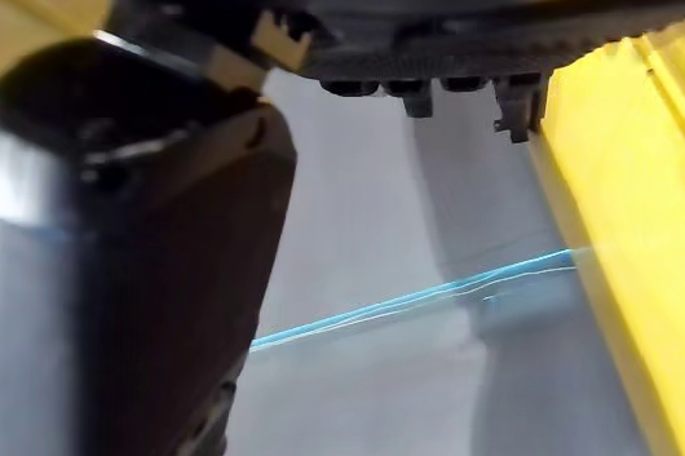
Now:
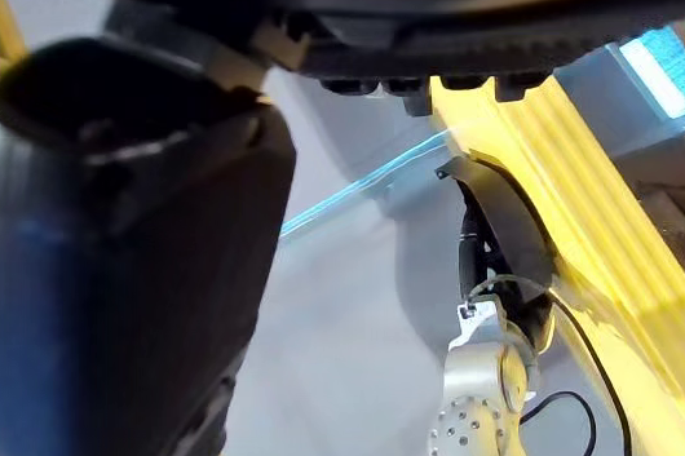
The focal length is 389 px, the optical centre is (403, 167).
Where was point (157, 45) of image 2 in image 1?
on the gripper
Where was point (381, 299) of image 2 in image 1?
[446, 446]
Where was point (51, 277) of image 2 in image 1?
on the gripper
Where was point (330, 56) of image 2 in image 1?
on the gripper
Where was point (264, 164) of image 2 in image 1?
on the gripper
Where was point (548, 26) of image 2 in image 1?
on the gripper
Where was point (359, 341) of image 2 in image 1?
out of view
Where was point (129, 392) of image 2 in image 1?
on the gripper
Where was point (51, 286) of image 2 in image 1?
on the gripper
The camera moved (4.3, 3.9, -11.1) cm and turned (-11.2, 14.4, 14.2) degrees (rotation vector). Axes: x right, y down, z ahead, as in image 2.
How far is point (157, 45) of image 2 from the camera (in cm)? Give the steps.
Same point in image 1: it moves with the camera, so can't triangulate
Estimated depth ≈ 5.3 cm
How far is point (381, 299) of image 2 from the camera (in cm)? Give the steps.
Same point in image 1: (446, 446)
Lens distortion: small
Without the rotation = (446, 446) rotated by (11.2, -14.4, -14.2) degrees = (400, 336)
Parallax in y = 336 - 299 = 37 px
Pixels from centre = 336 - 167 = 169 px
Depth = (focal length · move down - pixels from centre · move ahead) / parallax = (389 · 3.9 - 169 · (-11.1)) / 37 = (1517.1 - (-1875.9)) / 37 = 3393 / 37 = 91.7 cm
